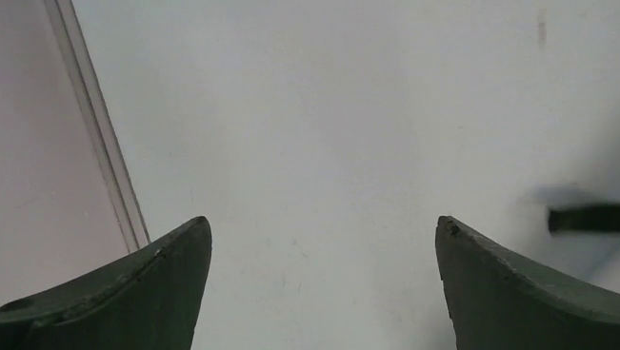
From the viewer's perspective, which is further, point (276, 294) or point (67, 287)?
point (276, 294)

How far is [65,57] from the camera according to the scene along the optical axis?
0.375 m

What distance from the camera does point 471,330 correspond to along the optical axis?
111 mm

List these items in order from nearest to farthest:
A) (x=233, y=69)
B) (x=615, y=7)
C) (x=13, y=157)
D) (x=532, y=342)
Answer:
(x=532, y=342) < (x=615, y=7) < (x=233, y=69) < (x=13, y=157)

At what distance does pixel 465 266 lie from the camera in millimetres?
116

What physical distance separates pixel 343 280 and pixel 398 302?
0.149 ft

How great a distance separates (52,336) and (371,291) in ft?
0.887

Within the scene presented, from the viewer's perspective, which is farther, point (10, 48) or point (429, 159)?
point (10, 48)

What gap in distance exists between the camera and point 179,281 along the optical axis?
118 millimetres

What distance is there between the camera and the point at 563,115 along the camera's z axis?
0.821 ft

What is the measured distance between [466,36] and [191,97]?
0.649 feet

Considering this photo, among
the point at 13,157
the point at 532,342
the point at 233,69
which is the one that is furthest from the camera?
the point at 13,157

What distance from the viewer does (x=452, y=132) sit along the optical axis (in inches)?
10.61

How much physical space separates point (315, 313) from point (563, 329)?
0.913 feet

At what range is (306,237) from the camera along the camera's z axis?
0.315m

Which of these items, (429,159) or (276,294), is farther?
(276,294)

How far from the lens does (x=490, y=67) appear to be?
0.254 meters

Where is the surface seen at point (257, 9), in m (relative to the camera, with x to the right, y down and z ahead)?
(-0.036, -0.113, 0.283)

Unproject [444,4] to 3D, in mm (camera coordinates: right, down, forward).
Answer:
(84, -107, 252)

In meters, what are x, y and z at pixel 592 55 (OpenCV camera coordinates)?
(0.171, -0.072, 0.238)

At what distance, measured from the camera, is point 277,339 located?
0.345 m

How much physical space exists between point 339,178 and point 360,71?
76mm

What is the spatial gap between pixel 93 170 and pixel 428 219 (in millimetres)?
303
